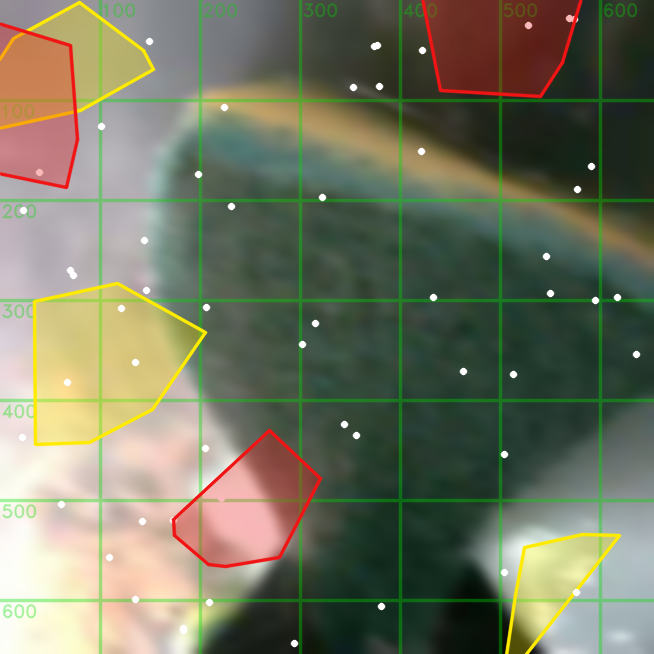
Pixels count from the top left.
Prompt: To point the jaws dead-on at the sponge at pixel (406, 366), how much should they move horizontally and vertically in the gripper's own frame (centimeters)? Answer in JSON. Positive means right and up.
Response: {"right_cm": 0.5, "up_cm": 3.7}

